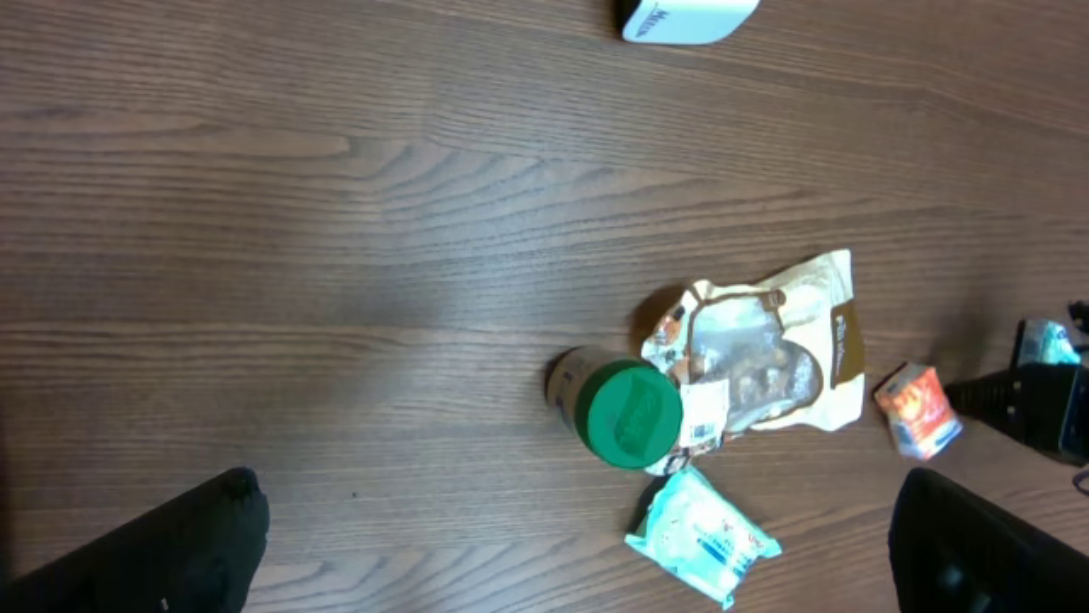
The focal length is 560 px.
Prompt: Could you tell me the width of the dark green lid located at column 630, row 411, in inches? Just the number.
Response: 2.6

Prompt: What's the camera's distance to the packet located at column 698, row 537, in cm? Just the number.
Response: 43.5

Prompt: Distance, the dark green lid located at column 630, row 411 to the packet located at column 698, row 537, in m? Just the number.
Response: 0.167

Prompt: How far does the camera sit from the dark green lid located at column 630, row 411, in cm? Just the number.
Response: 33.8

